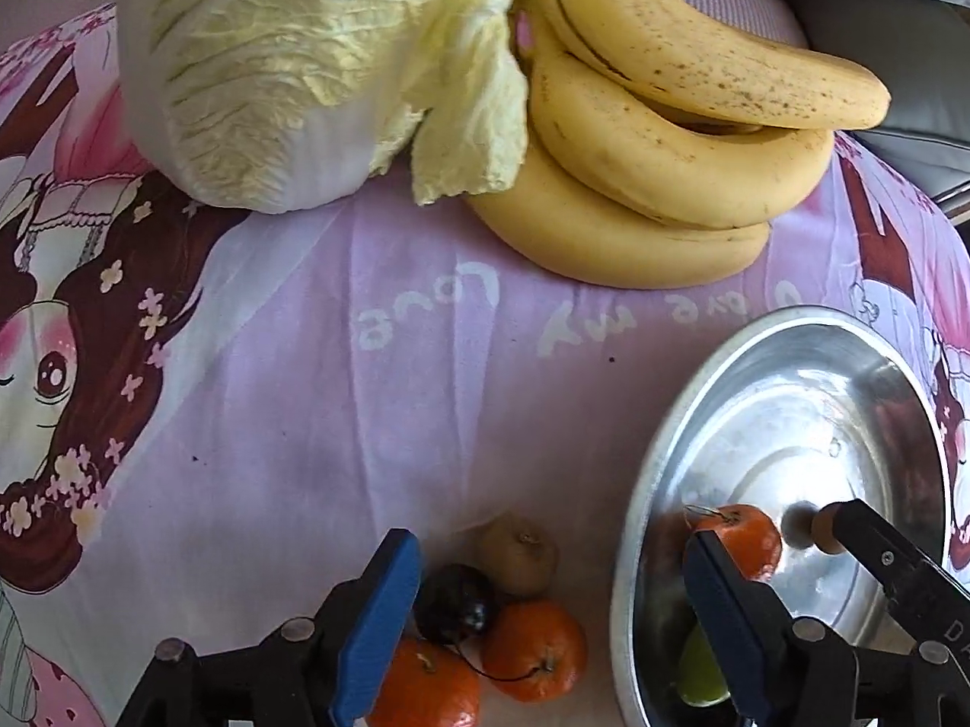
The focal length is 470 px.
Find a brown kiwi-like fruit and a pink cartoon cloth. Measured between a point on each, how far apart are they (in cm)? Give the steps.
Brown kiwi-like fruit: at (518, 550), depth ≈ 14.4 cm
Pink cartoon cloth: at (284, 381), depth ≈ 14.1 cm
Offset in the image plane ≈ 9.7 cm
Depth offset = 14.4 − 14.1 = 0.3 cm
Total distance = √(offset in the image plane² + depth offset²) = √(9.7² + 0.3²) = 9.7 cm
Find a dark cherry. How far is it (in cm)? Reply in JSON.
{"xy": [453, 602], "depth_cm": 13.5}
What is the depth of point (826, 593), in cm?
20.5
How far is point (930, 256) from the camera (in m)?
0.294
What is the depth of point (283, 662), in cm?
6.2
